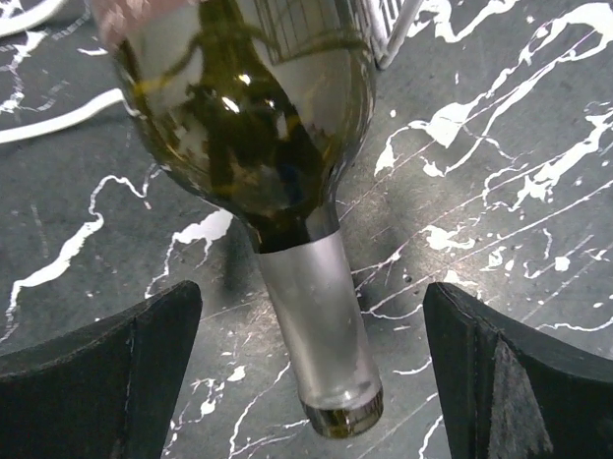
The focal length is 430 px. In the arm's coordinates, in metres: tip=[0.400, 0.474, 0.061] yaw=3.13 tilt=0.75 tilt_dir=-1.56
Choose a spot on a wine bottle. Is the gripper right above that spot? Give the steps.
Wine bottle: pixel (246, 73)
Going straight down, the gripper lands at: (312, 290)
Offset right in the image ~ -0.014 m
Offset up in the image ~ 0.064 m
Image right, in the arm's axes = (cos(yaw), sin(yaw)) = (cos(3.13), sin(3.13)) = (-1.000, 0.012)
Image up, in the arm's axes = (-sin(yaw), cos(yaw)) = (-0.012, -1.000)
Move = offset right * image right + offset up * image up = -0.014 * (-1.000, 0.012) + 0.064 * (-0.012, -1.000) = (0.013, -0.064) m
Goal = tip + move = (0.400, 0.474) + (0.013, -0.064) = (0.413, 0.410) m
Distance to move = sqrt(0.013**2 + (-0.064)**2) = 0.065 m
Lined up (within 0.02 m)? 0.065 >= 0.02, so no
